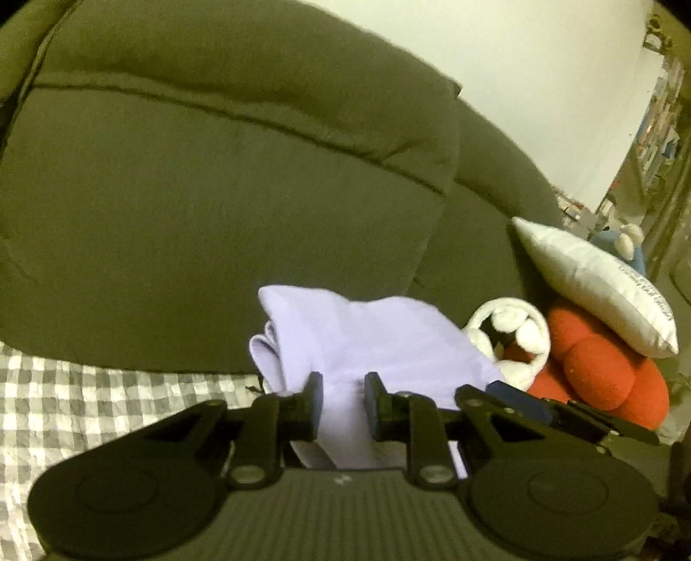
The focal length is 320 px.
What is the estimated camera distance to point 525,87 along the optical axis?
0.59 meters

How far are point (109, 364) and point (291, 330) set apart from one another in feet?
0.73

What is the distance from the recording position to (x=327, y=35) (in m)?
0.27

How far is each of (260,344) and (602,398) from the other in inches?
20.91

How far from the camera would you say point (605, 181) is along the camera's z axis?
0.90 meters

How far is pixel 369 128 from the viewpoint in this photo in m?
0.32

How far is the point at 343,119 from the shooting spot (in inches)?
12.12

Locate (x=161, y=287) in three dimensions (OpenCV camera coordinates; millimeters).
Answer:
(-162, -16, 260)

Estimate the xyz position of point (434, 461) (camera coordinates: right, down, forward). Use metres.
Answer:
(0.020, 0.035, 0.063)

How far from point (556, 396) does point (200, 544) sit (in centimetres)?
57.8

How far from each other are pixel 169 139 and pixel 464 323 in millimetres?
506

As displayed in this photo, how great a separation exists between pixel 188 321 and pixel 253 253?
9.0cm

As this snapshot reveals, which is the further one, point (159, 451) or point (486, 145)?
point (486, 145)

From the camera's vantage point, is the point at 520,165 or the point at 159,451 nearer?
the point at 159,451

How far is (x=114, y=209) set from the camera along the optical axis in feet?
0.73

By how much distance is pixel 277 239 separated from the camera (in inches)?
11.84

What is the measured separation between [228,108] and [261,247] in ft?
0.48

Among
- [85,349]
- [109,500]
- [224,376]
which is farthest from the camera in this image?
[224,376]

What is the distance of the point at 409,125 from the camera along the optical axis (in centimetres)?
34.4

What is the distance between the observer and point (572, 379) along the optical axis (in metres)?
0.43

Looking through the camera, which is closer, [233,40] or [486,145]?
[233,40]

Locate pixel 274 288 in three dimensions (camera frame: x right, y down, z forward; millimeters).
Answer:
(-44, -10, 209)

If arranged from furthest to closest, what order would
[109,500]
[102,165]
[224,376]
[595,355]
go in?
[595,355]
[224,376]
[102,165]
[109,500]
